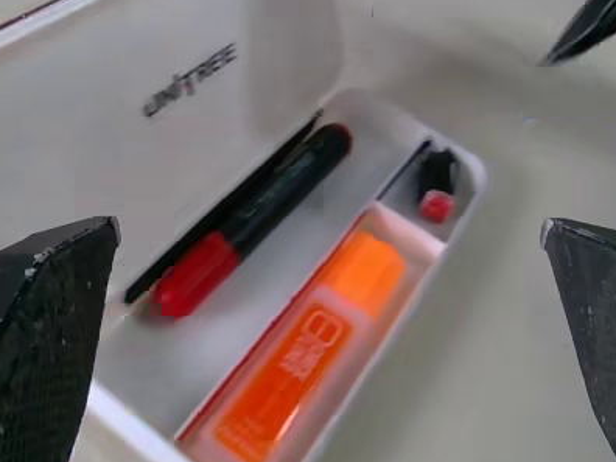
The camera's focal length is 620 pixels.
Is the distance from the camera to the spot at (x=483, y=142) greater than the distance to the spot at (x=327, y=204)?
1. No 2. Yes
2
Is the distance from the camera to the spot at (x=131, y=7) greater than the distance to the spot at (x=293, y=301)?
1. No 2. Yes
1
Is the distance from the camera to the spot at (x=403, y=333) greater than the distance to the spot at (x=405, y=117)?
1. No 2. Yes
1
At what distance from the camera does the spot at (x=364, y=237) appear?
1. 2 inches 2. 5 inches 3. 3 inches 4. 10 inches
4
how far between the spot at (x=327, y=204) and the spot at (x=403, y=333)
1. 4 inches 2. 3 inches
2
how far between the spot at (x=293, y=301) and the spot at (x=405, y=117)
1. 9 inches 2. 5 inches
2
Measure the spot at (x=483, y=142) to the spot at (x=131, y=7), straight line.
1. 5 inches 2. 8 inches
2
